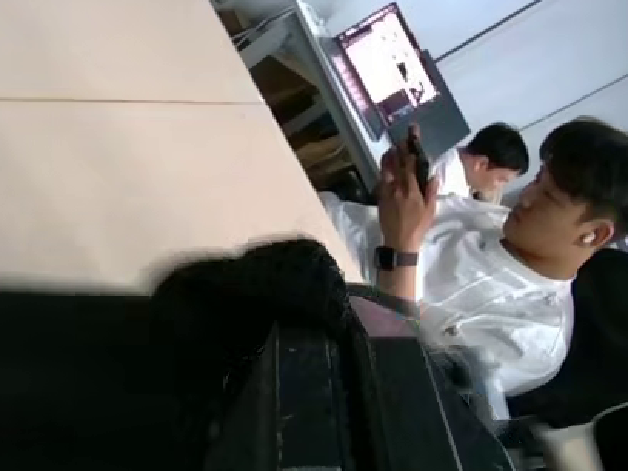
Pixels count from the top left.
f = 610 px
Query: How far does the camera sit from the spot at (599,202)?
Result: about 96.7 centimeters
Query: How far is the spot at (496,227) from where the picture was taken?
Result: about 114.8 centimeters
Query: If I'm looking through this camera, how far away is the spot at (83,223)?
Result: about 29.5 centimeters
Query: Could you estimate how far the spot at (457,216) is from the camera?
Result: about 119.2 centimeters
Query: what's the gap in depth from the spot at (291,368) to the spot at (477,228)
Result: about 108.2 centimeters
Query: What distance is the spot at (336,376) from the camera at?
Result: about 7.1 centimeters
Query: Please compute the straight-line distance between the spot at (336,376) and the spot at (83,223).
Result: about 25.3 centimeters
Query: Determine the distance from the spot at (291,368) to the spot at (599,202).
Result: about 100.2 centimeters
